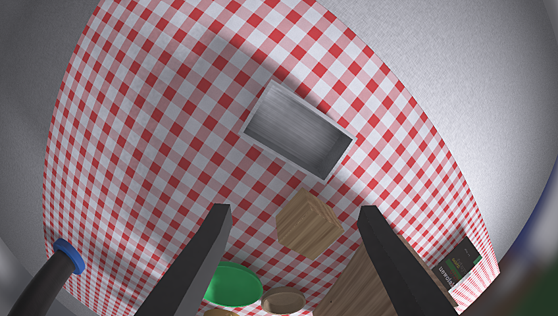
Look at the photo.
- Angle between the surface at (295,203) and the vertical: 0°
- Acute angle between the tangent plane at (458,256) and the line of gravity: 37°
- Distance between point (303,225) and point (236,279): 17.1cm
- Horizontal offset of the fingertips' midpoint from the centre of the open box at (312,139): 3.1cm
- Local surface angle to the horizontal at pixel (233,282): 0°
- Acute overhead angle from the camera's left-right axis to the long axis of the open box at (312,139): 33°
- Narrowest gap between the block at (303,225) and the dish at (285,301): 10.4cm
